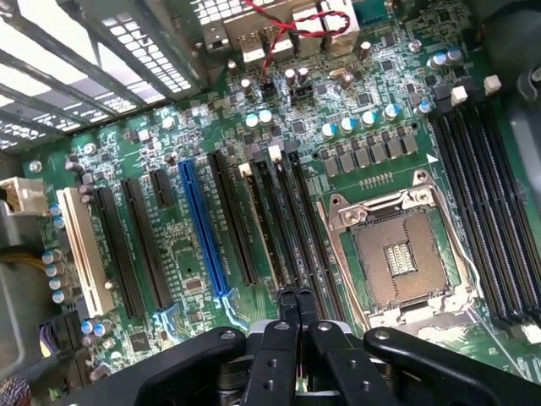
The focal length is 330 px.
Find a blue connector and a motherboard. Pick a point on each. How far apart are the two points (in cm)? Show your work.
Blue connector: at (187, 167), depth ≈ 21.4 cm
Motherboard: at (357, 177), depth ≈ 21.6 cm
Offset in the image plane ≈ 11.0 cm
Depth offset = 21.6 - 21.4 = 0.2 cm
Total distance = sqrt(offset in the image plane^2 + depth offset^2) = sqrt(11.0^2 + 0.2^2) = 11.0 cm
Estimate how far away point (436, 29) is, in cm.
21.4
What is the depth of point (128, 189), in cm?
21.9
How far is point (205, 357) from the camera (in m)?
0.09
